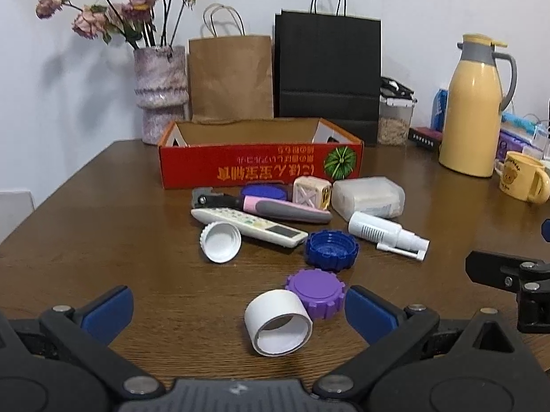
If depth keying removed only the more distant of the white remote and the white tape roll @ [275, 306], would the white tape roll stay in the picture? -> yes
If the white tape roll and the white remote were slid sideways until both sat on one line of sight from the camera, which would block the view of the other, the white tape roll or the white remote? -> the white tape roll
